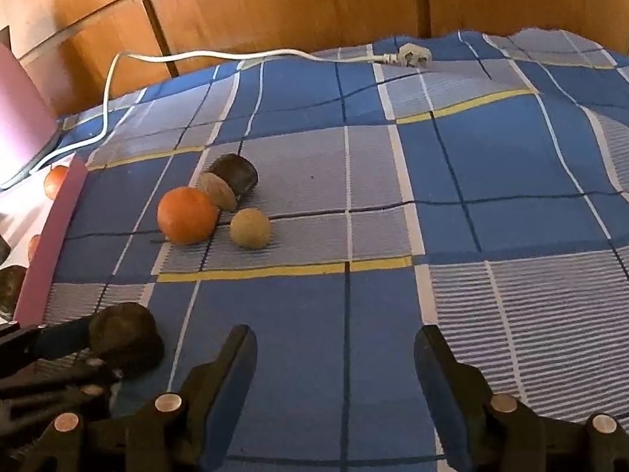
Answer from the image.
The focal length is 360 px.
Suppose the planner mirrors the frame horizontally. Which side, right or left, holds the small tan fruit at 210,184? Right.
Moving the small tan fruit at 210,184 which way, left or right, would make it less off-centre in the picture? Right.
